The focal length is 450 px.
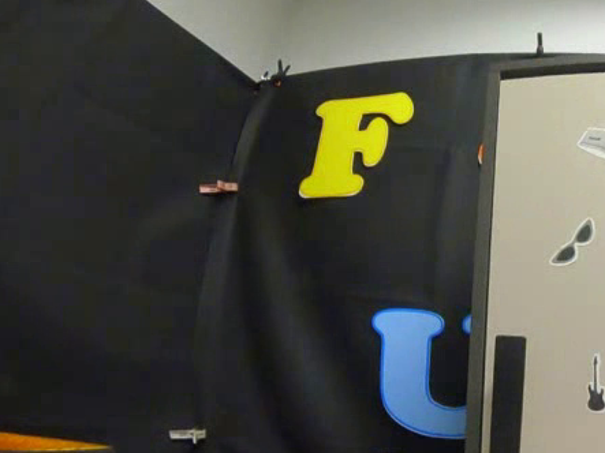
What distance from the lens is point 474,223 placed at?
2.884ft

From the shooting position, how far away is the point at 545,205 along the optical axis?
397 mm

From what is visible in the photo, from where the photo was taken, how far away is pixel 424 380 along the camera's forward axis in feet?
2.756

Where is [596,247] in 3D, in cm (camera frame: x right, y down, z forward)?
(27.7, 2.0, 34.9)

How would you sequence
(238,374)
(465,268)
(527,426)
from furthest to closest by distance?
1. (238,374)
2. (465,268)
3. (527,426)

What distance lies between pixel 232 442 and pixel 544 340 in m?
0.958

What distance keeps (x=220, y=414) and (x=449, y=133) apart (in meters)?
0.996

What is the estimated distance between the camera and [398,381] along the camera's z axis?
34.24 inches

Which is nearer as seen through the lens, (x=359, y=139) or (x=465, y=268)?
(x=465, y=268)

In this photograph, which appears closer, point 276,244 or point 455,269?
point 455,269

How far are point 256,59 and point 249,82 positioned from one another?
1.349 feet

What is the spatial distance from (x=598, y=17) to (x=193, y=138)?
1.288 meters

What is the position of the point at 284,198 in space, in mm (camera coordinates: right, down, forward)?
(-49, -82, 1160)

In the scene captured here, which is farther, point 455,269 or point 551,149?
point 455,269

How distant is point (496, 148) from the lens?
1.498 ft

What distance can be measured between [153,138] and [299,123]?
419 millimetres

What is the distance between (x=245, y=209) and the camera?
1.207m

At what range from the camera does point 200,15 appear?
1.470 meters

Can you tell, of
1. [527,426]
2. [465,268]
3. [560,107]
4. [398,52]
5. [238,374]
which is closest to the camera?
[527,426]

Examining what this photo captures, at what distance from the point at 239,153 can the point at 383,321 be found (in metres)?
0.703

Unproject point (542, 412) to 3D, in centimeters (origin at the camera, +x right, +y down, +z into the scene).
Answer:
(21.5, 20.6, 33.6)

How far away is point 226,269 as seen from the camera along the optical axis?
1.147 meters

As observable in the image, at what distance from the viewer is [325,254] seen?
1.047 meters
